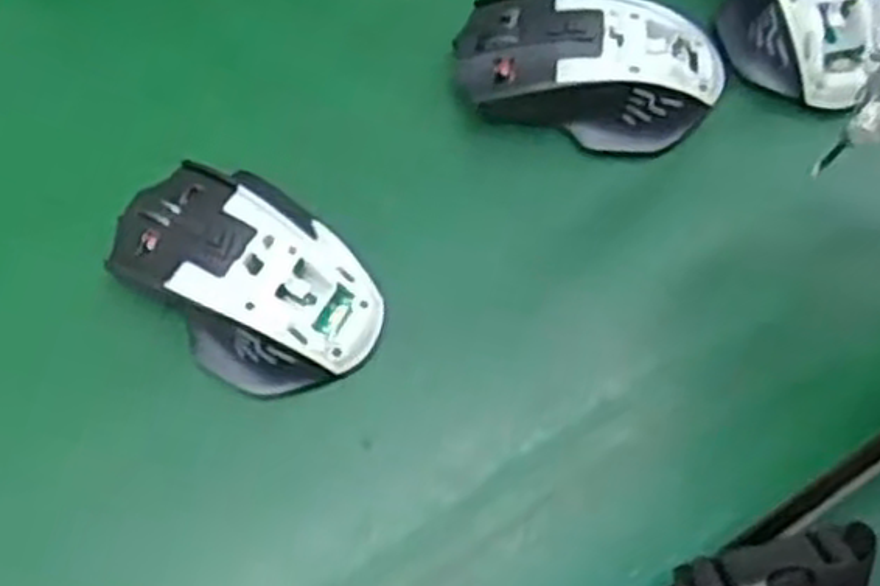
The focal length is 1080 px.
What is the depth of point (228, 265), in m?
0.420
